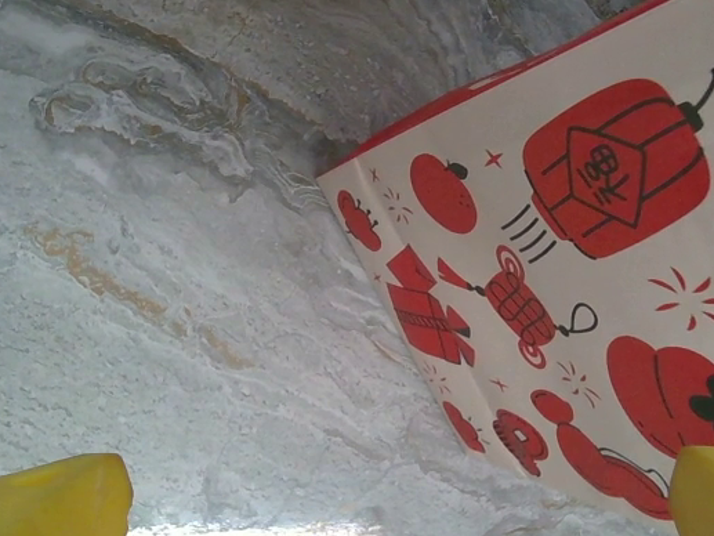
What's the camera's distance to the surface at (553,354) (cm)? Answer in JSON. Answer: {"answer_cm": 22.0}
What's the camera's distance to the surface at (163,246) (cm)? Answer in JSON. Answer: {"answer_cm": 28.1}
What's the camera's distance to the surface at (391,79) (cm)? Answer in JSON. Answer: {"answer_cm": 34.7}
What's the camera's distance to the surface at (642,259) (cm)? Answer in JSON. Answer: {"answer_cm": 15.6}
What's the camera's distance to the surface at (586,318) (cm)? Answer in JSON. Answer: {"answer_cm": 19.0}
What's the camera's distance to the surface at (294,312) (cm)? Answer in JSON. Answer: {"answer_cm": 31.0}
